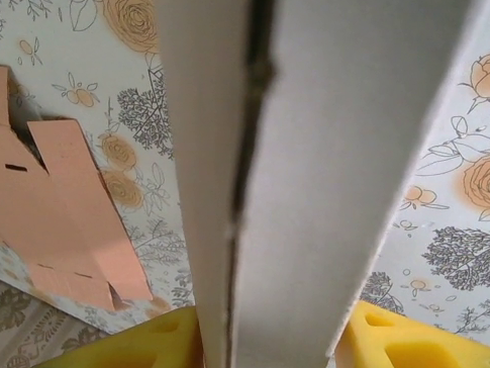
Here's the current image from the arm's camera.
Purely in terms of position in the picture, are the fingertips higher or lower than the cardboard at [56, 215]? lower
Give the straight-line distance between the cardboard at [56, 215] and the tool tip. 29.6 cm
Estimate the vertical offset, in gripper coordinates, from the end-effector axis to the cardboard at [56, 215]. 9.9 cm down
